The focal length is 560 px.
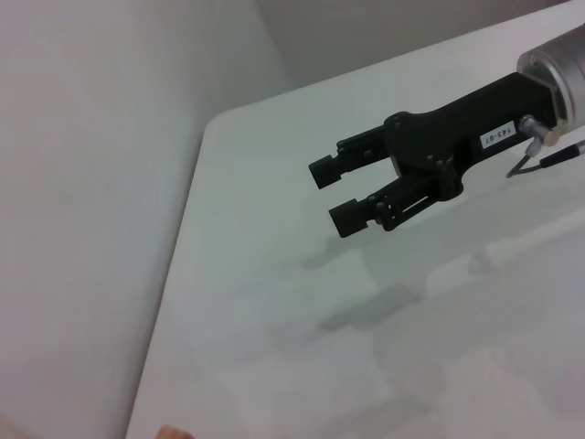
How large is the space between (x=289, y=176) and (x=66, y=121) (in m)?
0.213

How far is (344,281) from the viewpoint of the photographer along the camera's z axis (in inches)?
17.47

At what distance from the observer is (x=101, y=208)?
0.472 meters

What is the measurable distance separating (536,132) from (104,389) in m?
0.356

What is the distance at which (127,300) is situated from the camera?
1.586 ft

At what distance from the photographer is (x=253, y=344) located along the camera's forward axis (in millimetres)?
429

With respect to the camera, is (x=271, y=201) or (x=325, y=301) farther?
(x=271, y=201)

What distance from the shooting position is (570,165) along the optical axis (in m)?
0.455

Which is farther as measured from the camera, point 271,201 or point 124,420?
point 271,201

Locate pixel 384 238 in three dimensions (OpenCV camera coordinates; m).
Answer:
(0.081, 0.014, 0.462)

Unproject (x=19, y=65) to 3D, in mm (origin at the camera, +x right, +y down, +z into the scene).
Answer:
(-192, -113, 405)

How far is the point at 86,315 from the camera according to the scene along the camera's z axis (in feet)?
1.416

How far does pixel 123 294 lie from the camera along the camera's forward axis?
48.0 centimetres

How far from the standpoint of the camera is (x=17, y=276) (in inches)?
14.70

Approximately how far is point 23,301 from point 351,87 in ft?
1.371

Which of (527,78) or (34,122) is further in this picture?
(34,122)

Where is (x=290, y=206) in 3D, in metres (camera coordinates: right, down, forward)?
(0.004, -0.015, 0.528)

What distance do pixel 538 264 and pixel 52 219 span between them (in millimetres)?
354

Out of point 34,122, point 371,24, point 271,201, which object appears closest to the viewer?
point 34,122

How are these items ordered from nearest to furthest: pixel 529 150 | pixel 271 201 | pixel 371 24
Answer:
pixel 529 150 < pixel 271 201 < pixel 371 24

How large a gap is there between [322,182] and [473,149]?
108 mm

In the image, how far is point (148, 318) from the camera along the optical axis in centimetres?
50.7

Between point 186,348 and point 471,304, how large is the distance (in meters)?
0.221
